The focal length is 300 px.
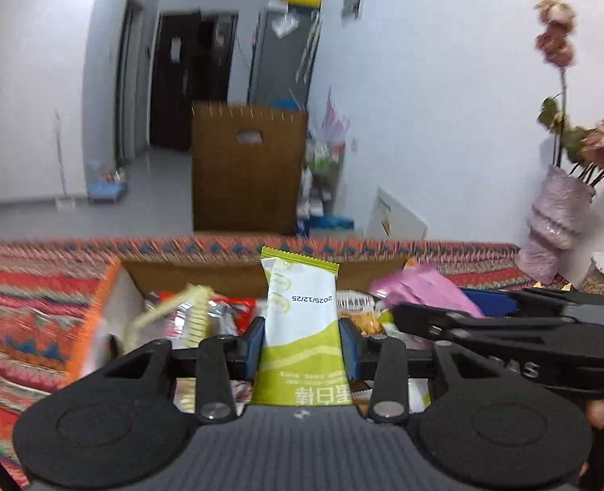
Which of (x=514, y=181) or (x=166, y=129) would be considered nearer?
(x=514, y=181)

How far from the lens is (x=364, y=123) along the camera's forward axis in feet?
5.116

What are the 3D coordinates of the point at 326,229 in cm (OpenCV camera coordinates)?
(13.6, -8.9, 166.1)

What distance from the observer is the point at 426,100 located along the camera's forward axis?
103.6cm

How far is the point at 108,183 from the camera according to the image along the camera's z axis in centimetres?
220.3

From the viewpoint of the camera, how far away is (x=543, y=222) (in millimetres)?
450

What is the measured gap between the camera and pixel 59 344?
0.715 ft

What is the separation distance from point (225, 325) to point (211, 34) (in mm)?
4479

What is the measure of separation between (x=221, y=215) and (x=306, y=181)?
1017 mm

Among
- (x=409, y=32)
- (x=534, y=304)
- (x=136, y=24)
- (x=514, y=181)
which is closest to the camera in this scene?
(x=534, y=304)

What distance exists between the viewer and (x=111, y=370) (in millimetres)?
68

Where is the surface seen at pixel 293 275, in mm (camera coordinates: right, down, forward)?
(-5, 17, 173)

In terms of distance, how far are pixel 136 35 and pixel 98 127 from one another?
5.045 ft

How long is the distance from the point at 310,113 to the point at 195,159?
1.890 m

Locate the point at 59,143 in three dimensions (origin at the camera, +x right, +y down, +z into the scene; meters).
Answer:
(-2.005, -0.857, 1.735)

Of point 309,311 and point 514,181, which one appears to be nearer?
point 309,311

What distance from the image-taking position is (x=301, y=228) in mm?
1843

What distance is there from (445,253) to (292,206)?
0.626m

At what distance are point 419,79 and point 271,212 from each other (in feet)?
2.789

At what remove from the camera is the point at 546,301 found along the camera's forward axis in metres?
0.138

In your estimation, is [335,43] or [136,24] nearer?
[335,43]

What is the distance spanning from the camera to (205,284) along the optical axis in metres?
0.289

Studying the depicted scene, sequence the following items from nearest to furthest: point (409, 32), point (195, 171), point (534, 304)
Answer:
1. point (534, 304)
2. point (195, 171)
3. point (409, 32)
